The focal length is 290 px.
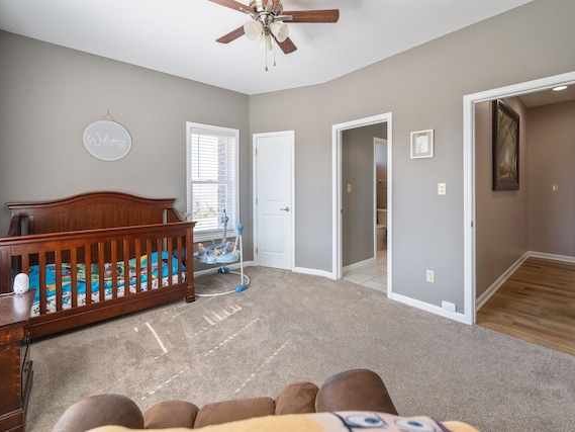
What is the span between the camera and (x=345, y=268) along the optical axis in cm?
414

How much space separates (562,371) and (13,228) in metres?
4.29

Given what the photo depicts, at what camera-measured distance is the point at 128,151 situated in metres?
3.40

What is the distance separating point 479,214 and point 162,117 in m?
3.83

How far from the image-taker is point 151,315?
2.80 meters

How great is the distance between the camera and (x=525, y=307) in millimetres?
2795

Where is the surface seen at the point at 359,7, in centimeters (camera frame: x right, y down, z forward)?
(57, -165, 225)

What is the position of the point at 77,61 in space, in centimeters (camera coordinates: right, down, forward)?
(-217, -160, 306)

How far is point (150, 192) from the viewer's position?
358 centimetres

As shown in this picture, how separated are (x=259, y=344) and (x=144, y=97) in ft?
10.2

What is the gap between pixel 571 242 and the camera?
173 inches

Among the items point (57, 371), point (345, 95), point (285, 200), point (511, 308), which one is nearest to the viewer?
point (57, 371)

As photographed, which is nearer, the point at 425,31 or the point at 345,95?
the point at 425,31

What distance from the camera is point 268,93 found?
4.34 meters

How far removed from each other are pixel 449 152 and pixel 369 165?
203 centimetres

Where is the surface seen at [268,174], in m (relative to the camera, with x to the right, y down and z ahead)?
(-0.28, -0.63, 4.38)

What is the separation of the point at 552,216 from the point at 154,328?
601 cm

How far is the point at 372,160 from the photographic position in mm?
4620

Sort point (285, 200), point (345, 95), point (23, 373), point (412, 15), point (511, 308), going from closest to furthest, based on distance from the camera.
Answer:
point (23, 373), point (412, 15), point (511, 308), point (345, 95), point (285, 200)

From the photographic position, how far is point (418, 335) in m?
2.30

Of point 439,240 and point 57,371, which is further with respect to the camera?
point 439,240

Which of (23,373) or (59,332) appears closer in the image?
(23,373)

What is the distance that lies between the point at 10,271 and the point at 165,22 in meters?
2.32
